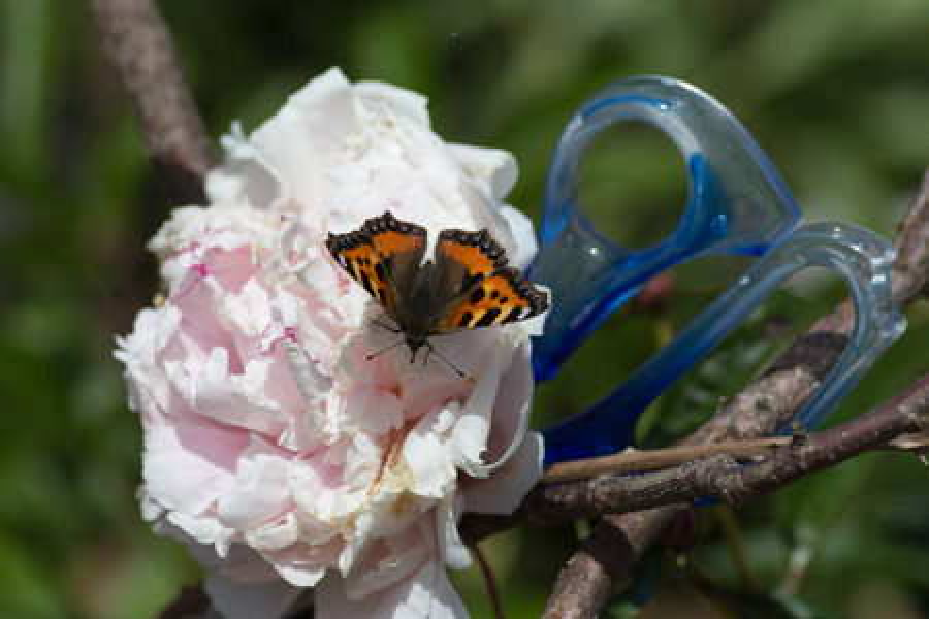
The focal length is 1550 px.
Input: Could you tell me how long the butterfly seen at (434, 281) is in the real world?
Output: It comes to about 4.7cm.
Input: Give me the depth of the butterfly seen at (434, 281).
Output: Maybe 33.0cm.
